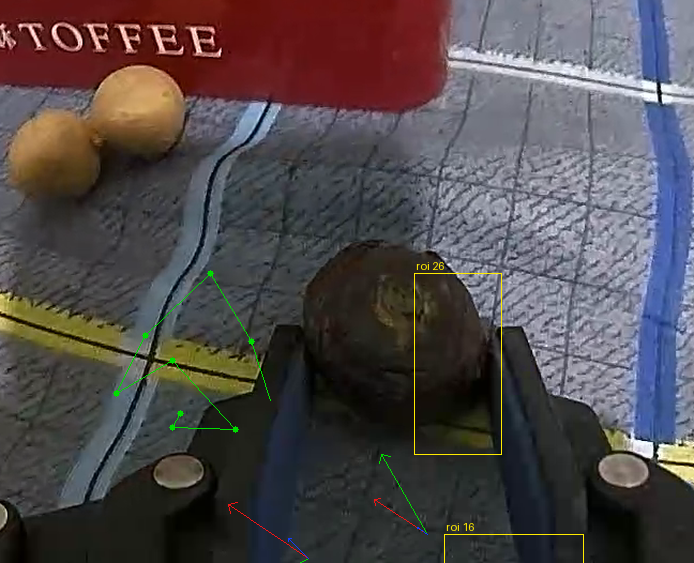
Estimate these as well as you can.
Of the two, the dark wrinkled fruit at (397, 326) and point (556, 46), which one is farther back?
point (556, 46)

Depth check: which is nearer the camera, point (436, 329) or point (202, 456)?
point (202, 456)

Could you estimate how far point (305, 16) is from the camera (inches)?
about 5.6 in

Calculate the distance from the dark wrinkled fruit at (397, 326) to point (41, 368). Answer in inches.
about 3.2 in

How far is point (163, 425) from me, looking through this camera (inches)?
about 5.1 in

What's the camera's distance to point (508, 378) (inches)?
about 4.1 in

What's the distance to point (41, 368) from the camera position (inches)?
about 5.4 in

